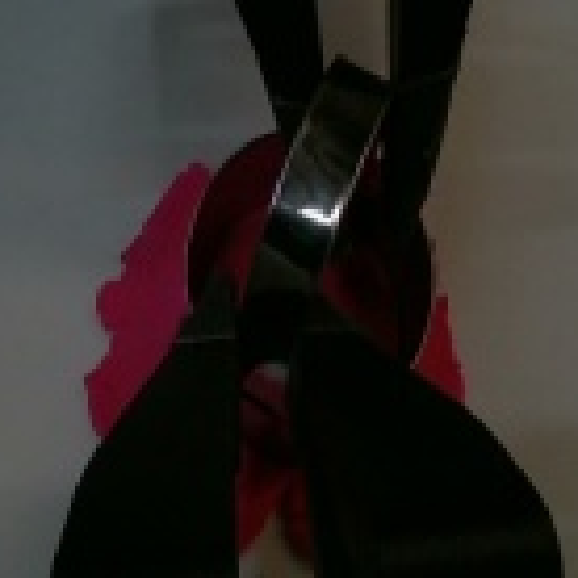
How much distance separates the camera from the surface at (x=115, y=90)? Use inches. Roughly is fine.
~8 inches
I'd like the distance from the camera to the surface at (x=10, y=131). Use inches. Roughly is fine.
~7 inches
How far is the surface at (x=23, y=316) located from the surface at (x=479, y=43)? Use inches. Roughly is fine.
~6 inches
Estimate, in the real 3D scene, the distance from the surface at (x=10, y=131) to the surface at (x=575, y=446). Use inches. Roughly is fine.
~7 inches
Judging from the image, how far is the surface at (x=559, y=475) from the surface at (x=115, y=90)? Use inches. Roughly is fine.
~6 inches
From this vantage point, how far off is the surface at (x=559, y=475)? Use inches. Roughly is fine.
~7 inches
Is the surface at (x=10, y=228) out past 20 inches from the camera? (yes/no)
No
